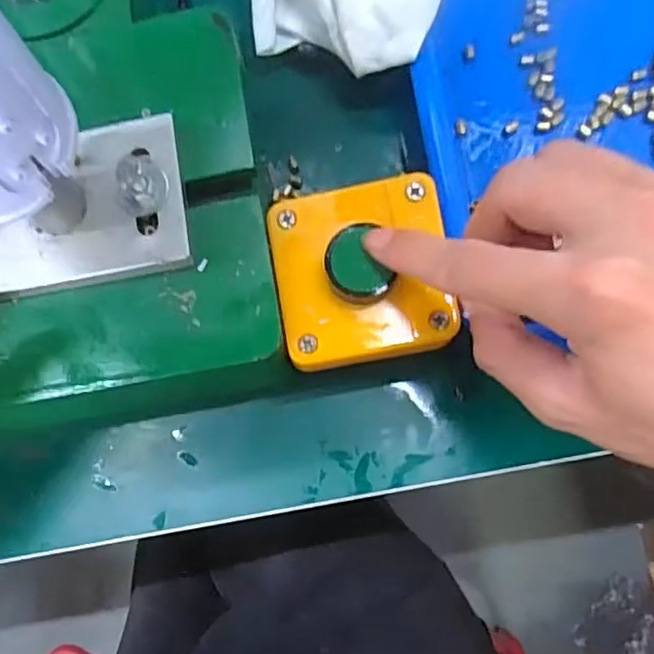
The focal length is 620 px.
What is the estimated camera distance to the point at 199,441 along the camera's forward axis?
29.5 centimetres

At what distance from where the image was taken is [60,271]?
0.241 metres

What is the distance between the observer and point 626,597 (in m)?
0.903

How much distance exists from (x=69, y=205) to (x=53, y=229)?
0.037 feet

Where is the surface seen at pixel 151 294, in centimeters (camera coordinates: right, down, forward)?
(-7.2, -1.2, 24.9)

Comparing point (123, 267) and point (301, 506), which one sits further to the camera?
point (301, 506)

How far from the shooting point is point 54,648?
90.5 cm

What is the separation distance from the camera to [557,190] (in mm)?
205

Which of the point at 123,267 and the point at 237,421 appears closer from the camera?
the point at 123,267

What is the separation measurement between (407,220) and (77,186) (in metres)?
0.131

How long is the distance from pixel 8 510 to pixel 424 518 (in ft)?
2.675

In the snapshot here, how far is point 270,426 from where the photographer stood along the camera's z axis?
0.295 metres

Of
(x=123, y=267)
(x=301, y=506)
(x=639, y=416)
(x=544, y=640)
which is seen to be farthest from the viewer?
(x=544, y=640)

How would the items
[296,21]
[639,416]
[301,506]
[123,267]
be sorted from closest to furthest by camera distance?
[639,416] < [123,267] < [301,506] < [296,21]

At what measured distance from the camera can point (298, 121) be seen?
1.081ft

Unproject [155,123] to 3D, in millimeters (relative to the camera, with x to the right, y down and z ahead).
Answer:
(-69, -79, 254)

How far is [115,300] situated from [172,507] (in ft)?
0.344

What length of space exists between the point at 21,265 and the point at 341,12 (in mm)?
178

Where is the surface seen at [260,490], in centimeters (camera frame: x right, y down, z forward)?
(-3.3, 7.9, 28.9)

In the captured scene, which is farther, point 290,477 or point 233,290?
point 290,477

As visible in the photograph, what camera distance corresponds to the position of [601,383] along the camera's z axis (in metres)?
0.192

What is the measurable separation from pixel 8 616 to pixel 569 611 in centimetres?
87.1

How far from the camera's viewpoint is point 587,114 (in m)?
0.320
